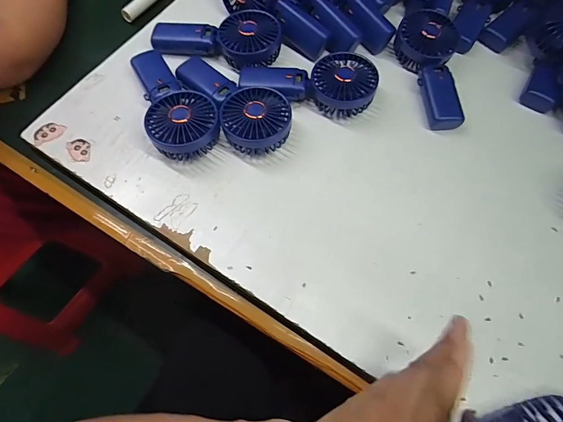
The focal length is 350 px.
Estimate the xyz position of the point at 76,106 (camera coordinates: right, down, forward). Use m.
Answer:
(-0.278, -0.141, 0.480)

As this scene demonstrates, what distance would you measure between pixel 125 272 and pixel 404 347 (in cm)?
89.9

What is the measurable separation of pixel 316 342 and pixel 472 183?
286mm

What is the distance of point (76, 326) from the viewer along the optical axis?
1013 millimetres

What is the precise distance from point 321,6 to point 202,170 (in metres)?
0.293

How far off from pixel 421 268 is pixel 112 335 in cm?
99.4

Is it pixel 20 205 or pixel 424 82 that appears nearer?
pixel 424 82

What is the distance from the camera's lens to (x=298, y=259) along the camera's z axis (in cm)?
39.6

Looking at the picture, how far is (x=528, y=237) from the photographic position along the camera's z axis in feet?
1.400

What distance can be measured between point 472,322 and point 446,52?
35.9cm

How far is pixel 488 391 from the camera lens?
13.83 inches

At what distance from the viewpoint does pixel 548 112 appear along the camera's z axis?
49.9 centimetres

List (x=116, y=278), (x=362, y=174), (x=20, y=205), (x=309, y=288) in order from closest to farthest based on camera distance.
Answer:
(x=309, y=288)
(x=362, y=174)
(x=20, y=205)
(x=116, y=278)

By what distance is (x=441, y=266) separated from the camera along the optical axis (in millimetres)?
405

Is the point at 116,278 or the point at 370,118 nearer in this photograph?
the point at 370,118

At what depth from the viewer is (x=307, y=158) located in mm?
455

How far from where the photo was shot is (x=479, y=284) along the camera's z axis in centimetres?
39.8

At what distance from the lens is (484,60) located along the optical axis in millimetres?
534

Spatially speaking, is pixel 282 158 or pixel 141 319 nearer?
pixel 282 158

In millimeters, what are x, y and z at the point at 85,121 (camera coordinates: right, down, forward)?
(-260, -119, 471)

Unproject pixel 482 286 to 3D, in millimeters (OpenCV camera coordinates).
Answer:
(225, 85, 397)

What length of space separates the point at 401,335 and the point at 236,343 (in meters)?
0.263

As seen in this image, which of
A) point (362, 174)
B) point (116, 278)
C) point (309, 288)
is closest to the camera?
point (309, 288)
